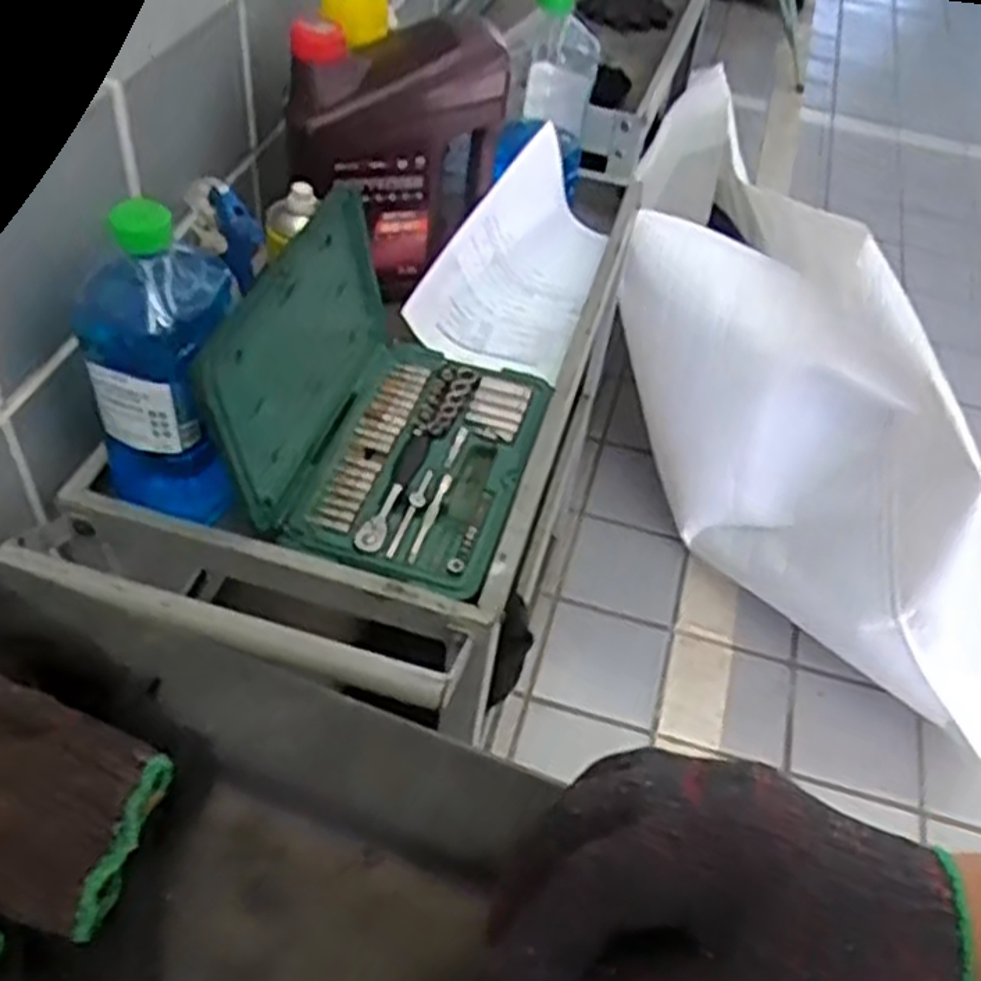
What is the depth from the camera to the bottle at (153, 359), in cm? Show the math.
Edges: (157, 200), (149, 509)
True span across the view ≈ 23.3 cm
Span in pixels = √((157 − 149)² + (509 − 200)²) = 309 px
Focal length ≈ 970 px
Distance = focal length × true span / span in pixels = 970 × 23.3 / 309 = 73.1 cm
